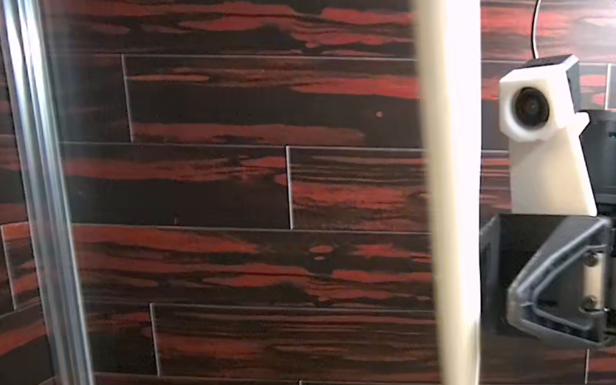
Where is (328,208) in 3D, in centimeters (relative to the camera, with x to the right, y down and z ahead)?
(3.5, 2.3, 73.5)

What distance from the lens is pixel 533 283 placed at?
22.3cm

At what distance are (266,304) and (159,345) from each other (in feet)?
0.593

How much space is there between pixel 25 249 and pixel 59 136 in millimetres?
155

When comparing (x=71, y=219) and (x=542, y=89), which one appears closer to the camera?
(x=542, y=89)

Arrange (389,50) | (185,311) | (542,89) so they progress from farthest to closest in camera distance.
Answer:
(185,311) → (389,50) → (542,89)

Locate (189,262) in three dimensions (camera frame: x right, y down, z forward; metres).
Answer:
(-0.162, 0.102, 0.803)

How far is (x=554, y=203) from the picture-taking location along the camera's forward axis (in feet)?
0.863

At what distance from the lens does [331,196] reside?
73.3 centimetres

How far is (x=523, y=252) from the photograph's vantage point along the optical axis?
0.844ft

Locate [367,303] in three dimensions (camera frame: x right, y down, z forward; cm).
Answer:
(8.9, 15.4, 72.5)

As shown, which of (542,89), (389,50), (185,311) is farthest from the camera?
(185,311)

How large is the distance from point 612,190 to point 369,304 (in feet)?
1.528

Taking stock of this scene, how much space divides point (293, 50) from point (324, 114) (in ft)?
0.284

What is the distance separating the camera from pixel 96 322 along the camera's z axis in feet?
2.799

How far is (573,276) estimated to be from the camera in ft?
0.746

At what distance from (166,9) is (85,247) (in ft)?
1.117

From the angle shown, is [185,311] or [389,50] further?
[185,311]

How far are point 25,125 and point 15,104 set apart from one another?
1.03 inches

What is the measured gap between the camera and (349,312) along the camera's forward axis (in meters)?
0.734

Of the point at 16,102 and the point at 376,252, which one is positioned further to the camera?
the point at 16,102

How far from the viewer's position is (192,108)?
785 mm

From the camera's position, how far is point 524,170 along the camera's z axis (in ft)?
0.897
